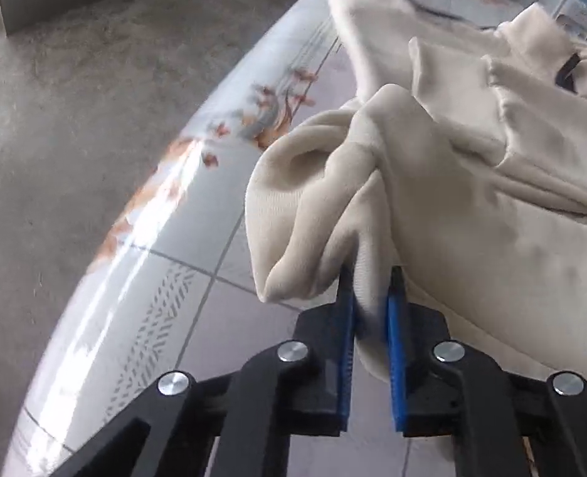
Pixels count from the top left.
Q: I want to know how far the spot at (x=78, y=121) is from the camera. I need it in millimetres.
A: 805
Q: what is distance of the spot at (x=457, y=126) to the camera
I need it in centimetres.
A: 21.2
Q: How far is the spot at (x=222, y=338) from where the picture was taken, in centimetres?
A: 15.7
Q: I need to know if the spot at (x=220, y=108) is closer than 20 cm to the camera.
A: no
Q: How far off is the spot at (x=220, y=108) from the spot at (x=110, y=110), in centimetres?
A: 76.1
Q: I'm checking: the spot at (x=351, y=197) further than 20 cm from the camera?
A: no
